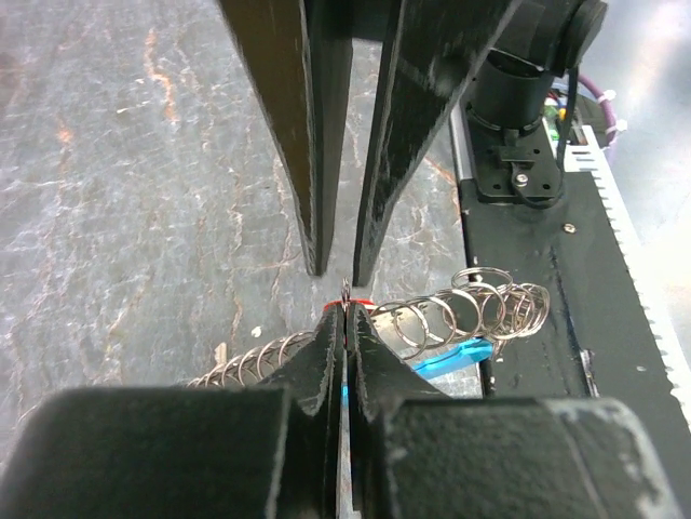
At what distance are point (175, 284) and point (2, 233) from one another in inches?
6.38

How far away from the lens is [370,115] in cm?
40.6

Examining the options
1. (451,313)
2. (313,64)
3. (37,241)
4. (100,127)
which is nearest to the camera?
(313,64)

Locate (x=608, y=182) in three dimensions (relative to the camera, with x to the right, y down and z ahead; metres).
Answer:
(0.216, -0.066, 0.353)

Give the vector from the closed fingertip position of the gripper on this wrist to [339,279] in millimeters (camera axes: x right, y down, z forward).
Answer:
(-7, -5, 163)

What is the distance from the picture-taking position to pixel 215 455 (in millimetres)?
30

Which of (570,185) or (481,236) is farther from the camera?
(570,185)

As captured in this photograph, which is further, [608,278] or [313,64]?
[608,278]

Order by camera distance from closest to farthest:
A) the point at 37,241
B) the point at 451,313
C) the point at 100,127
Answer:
1. the point at 451,313
2. the point at 37,241
3. the point at 100,127

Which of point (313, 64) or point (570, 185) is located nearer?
point (313, 64)

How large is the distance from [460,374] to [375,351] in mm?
191

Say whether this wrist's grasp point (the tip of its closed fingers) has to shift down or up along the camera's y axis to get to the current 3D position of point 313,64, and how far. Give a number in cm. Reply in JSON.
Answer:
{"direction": "up", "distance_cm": 5.9}

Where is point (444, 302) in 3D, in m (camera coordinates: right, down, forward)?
(0.033, 0.015, 0.153)

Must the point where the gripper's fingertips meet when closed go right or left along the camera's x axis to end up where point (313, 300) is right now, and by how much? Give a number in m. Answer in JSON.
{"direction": "left", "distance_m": 0.026}

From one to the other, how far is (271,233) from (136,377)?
0.139 metres

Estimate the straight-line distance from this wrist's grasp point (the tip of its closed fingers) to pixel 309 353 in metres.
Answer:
0.050

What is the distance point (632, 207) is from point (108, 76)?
1.720 feet

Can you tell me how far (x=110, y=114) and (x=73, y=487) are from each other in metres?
0.474

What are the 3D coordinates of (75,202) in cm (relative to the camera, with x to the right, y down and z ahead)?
(-23.6, -5.0, 35.7)

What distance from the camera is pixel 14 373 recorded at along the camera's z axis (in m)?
0.280

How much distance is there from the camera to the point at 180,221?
13.54 inches

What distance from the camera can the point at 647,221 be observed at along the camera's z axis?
1.090 feet

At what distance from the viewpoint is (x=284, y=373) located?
0.088 meters

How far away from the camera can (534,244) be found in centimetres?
32.1

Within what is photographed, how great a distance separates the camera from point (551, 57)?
0.283 meters

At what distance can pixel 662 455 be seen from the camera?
242mm

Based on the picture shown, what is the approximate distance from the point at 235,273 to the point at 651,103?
1.375ft
